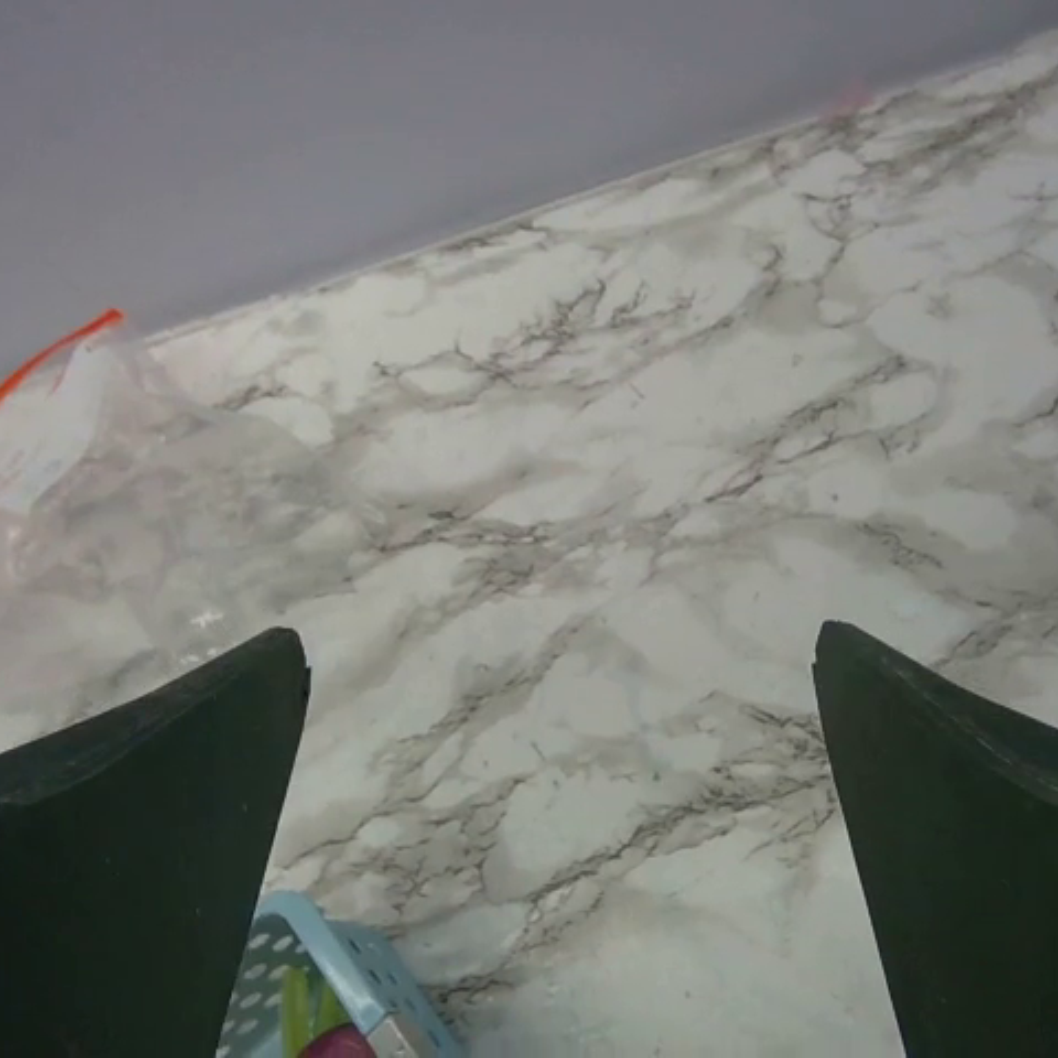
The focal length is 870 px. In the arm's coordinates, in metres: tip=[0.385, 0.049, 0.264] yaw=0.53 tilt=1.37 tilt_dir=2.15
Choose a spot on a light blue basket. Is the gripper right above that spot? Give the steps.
Light blue basket: at (289, 935)
Spot straight below the gripper: (729, 851)
Gap right in the image ~ -0.167 m
Gap up in the image ~ -0.031 m
Image right, in the arm's axes = (cos(yaw), sin(yaw)) = (cos(0.53), sin(0.53)) = (0.863, 0.506)
Image up, in the arm's axes = (-sin(yaw), cos(yaw)) = (-0.506, 0.863)
Move = gap right * image right + gap up * image up = -0.167 * (0.863, 0.506) + (-0.031) * (-0.506, 0.863) = (-0.128, -0.111) m
Goal = tip + move = (0.385, 0.049) + (-0.128, -0.111) = (0.257, -0.062) m
Distance to move = sqrt((-0.128)**2 + (-0.111)**2) = 0.169 m
Lined up (within 0.02 m)? 0.169 >= 0.02, so no
